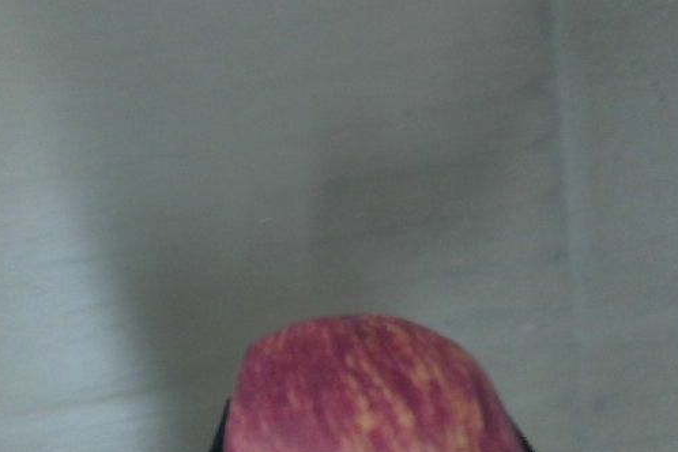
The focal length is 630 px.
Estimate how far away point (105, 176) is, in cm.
20.0
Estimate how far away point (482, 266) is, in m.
0.20
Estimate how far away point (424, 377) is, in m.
0.11
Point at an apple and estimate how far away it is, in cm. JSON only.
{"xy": [372, 443], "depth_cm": 9.7}
